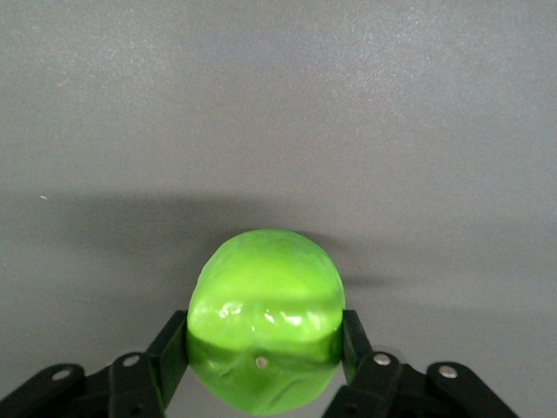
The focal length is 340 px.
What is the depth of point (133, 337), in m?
0.204
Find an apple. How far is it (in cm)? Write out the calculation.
Location: (264, 339)
Edge pixels: (188, 315), (340, 328)
Apparent size = sqrt((340 - 188)^2 + (328 - 315)^2) = 153 px
Physical size: about 6.2 cm
Distance = focal length * physical size / apparent size = 340 * 6.2 / 153 = 13.8 cm
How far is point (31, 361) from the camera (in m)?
0.209
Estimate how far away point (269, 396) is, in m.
0.129
